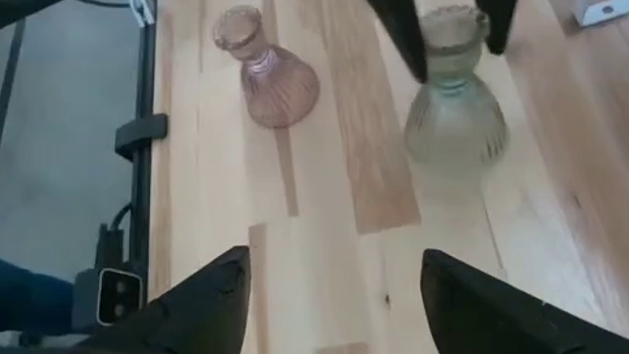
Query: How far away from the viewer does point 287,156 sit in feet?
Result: around 1.2 feet
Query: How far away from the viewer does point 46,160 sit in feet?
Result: around 5.0 feet
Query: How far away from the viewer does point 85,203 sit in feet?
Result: around 4.5 feet
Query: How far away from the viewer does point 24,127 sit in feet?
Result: around 5.4 feet
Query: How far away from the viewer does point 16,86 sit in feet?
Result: around 5.8 feet
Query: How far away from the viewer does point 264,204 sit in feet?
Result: around 1.1 feet
